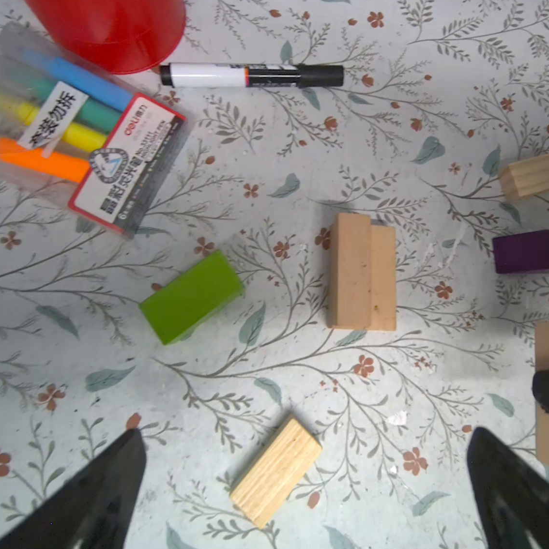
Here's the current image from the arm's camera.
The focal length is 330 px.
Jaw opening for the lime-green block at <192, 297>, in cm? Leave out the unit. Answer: 3.1
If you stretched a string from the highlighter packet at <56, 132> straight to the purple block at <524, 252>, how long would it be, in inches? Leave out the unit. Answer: 14.2
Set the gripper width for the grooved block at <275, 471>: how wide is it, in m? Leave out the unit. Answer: 0.030
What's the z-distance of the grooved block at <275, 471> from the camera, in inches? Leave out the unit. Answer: 8.5
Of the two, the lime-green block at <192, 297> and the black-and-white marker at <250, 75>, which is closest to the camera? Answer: lime-green block
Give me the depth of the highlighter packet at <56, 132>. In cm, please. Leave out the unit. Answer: 22.3
